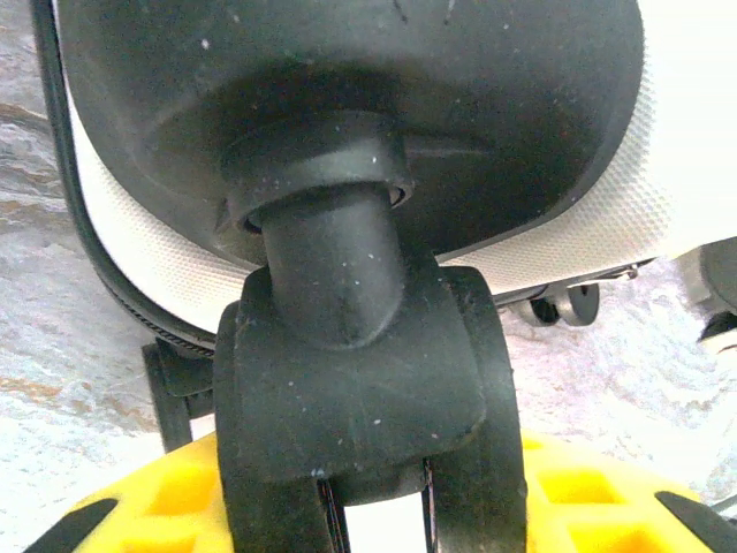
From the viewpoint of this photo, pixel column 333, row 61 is 2 inches away.
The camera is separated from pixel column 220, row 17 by 2 inches.
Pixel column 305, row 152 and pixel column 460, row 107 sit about 1 inch from each other.
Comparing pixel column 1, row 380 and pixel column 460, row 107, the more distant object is pixel column 1, row 380.
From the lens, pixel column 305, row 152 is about 2 inches away.
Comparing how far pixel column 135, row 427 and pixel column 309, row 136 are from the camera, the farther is pixel column 135, row 427.
